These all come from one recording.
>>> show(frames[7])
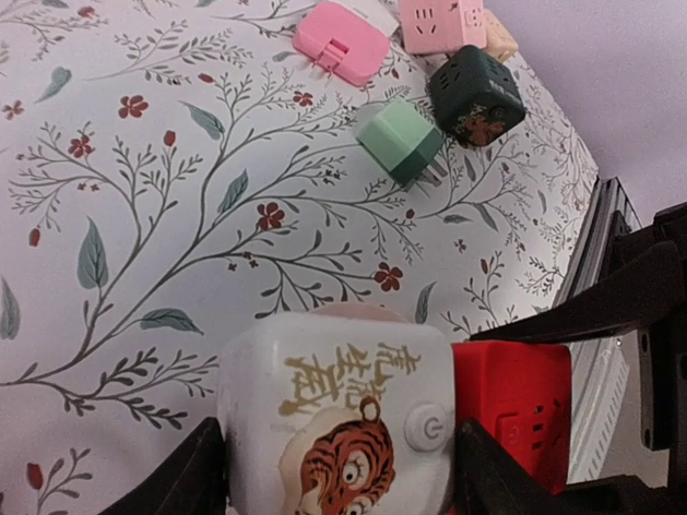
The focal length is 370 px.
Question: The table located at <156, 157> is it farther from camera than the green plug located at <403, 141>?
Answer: nope

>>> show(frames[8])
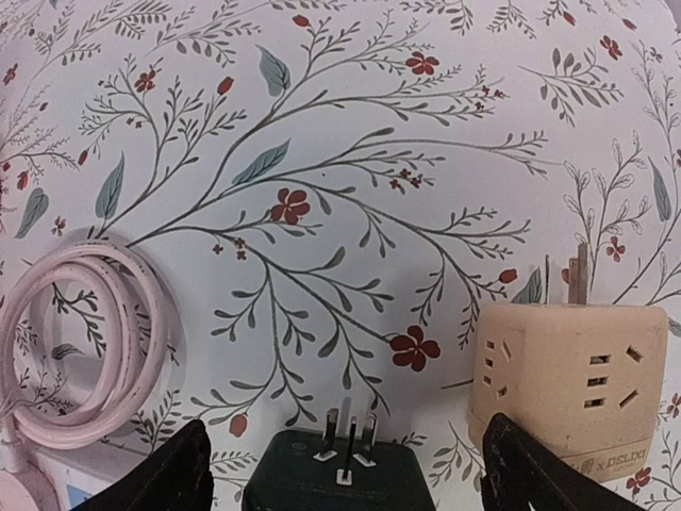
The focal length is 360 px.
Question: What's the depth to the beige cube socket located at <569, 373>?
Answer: 3.2 inches

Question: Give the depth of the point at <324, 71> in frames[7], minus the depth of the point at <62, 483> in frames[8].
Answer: 5.2 inches

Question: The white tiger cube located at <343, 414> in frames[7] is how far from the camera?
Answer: 3.1 inches

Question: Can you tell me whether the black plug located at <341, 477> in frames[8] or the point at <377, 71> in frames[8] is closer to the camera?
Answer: the black plug located at <341, 477> in frames[8]

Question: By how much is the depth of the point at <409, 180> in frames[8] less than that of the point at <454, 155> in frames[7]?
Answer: 5.2 inches

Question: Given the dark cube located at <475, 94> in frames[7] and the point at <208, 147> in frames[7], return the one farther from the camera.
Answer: the dark cube located at <475, 94> in frames[7]

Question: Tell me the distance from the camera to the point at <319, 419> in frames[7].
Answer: 3.0 inches

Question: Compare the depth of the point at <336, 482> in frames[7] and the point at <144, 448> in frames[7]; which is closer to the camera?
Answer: the point at <336, 482> in frames[7]

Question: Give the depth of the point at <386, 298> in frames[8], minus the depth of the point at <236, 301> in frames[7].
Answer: -0.8 inches

